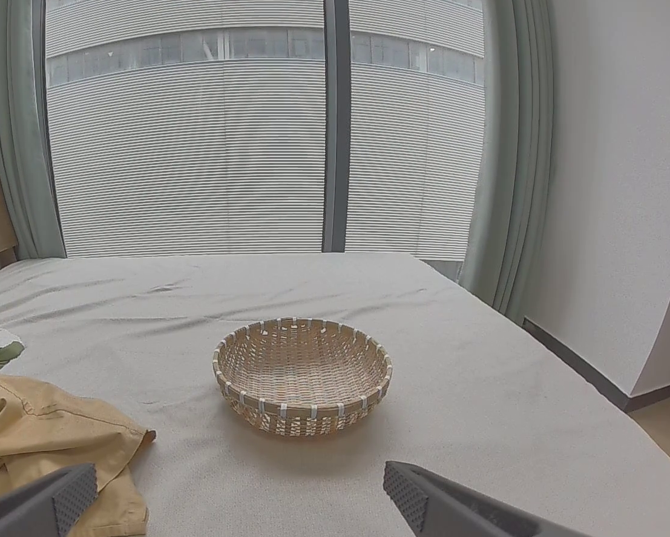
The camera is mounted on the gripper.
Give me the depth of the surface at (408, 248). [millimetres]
Close to 1589 millimetres.
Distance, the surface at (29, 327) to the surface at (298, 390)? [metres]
Somewhere around 0.715 metres.
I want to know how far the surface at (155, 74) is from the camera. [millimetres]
It's roughly 1174 millimetres from the lens.
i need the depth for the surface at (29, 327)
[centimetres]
I'd say 54.4 centimetres.
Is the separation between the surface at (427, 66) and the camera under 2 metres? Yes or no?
yes
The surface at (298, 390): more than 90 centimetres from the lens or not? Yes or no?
no
